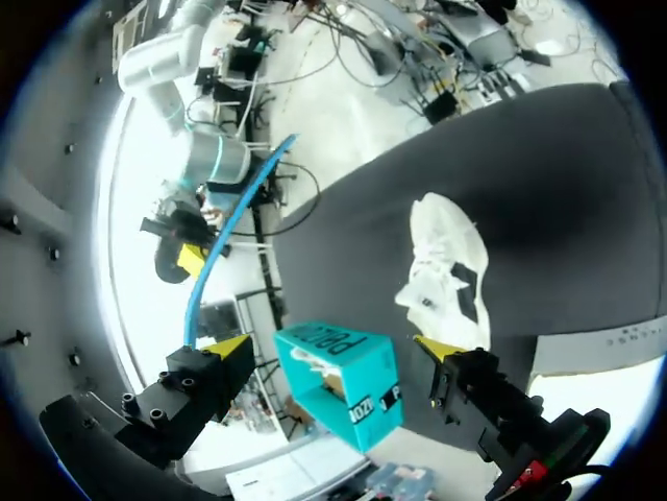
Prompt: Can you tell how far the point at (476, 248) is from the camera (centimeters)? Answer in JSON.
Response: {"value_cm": 27.7}

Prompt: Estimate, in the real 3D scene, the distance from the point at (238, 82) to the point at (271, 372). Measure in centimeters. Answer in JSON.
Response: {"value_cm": 462.8}

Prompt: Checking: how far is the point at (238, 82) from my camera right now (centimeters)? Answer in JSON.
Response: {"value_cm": 255.2}

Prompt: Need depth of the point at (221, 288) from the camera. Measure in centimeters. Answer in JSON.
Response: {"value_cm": 275.4}

